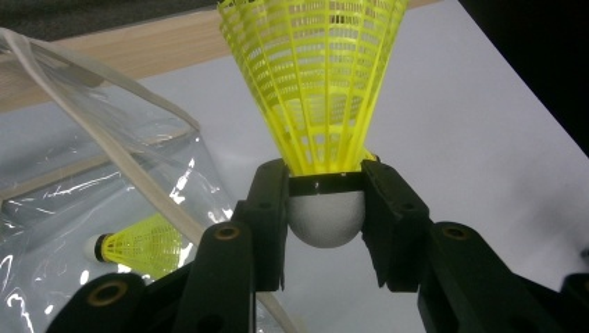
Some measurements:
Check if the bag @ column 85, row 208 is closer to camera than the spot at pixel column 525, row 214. Yep
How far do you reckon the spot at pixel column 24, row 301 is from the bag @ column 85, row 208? About 9.0 centimeters
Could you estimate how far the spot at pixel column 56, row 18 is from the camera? About 115.6 centimeters
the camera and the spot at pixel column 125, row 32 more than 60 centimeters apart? Nope
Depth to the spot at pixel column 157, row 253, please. About 27.5 centimeters
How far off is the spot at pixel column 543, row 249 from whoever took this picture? About 41.8 centimeters
